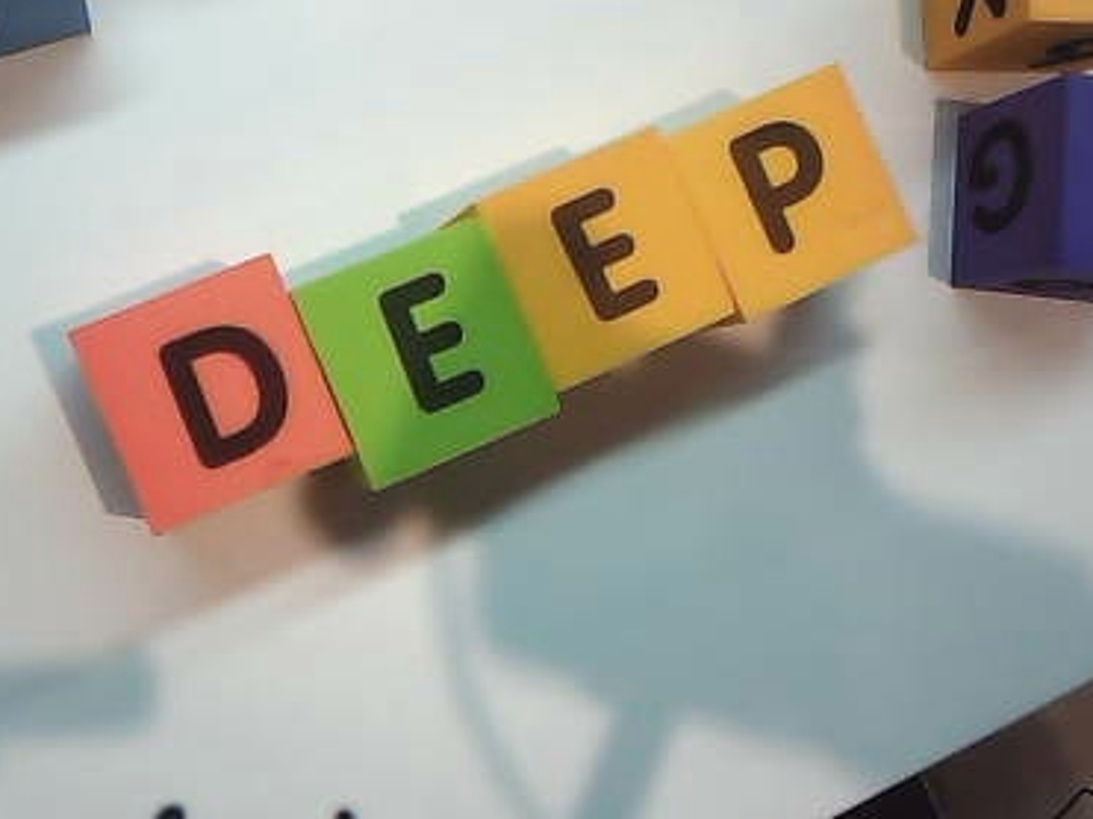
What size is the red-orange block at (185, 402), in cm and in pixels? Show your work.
Real span ≈ 4.9 cm
Edges: (112, 433), (314, 350)
Span in the image = √((314 − 112)² + (433 − 350)²) = 218 px
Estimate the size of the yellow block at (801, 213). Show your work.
Real span ≈ 4.8 cm
Edges: (752, 102), (831, 280)
Span in the image = √((831 − 752)² + (280 − 102)²) = 195 px
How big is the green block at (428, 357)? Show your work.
Real span ≈ 5.0 cm
Edges: (386, 254), (467, 450)
Span in the image = √((467 − 386)² + (450 − 254)²) = 212 px
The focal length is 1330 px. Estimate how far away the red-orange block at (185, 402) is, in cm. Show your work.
Distance = focal length × real span ÷ span in the image = 1330 × 4.9 ÷ 218 = 29.9 cm
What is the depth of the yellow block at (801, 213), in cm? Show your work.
Distance = focal length × real span ÷ span in the image = 1330 × 4.8 ÷ 195 = 32.7 cm
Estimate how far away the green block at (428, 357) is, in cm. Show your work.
Distance = focal length × real span ÷ span in the image = 1330 × 5.0 ÷ 212 = 31.4 cm
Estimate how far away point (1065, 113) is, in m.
0.345
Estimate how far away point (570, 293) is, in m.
0.321
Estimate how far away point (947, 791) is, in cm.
112.5
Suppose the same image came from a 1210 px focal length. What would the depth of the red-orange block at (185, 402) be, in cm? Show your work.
Distance = focal length × real span ÷ span in the image = 1210 × 4.9 ÷ 218 = 27.2 cm
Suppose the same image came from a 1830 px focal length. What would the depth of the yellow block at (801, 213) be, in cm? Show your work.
Distance = focal length × real span ÷ span in the image = 1830 × 4.8 ÷ 195 = 45.0 cm
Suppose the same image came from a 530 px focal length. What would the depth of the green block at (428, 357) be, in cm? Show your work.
Distance = focal length × real span ÷ span in the image = 530 × 5.0 ÷ 212 = 12.5 cm
